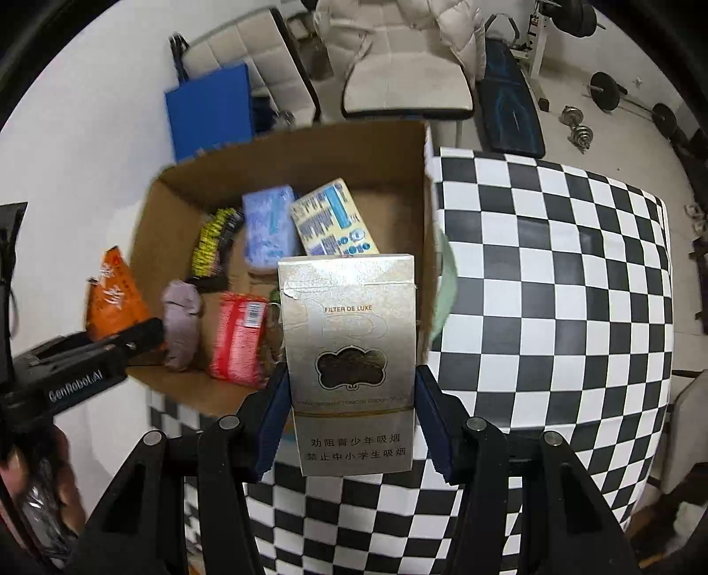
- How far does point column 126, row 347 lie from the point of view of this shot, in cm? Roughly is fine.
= 12
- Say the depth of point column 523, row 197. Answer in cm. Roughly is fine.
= 26
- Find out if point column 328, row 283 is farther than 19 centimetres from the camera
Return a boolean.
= False
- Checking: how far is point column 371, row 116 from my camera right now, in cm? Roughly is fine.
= 73
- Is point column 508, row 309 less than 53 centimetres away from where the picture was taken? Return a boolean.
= True
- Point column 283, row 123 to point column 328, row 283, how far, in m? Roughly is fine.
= 0.90
